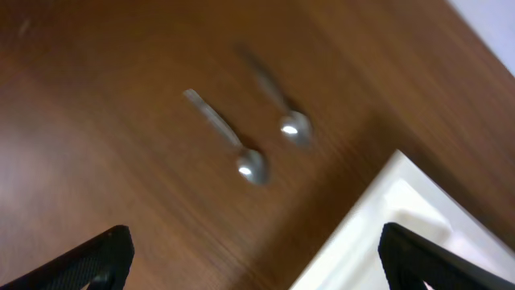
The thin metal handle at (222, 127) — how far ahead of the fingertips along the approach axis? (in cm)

19.8 centimetres

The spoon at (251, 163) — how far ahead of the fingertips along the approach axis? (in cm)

18.1 centimetres

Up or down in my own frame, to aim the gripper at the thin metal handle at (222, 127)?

down

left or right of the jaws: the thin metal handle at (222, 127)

left

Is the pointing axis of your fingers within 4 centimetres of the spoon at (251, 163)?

nope

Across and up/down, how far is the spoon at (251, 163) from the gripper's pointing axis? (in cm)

0.7 centimetres to the left, 7.3 centimetres down

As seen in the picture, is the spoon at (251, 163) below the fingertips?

nope

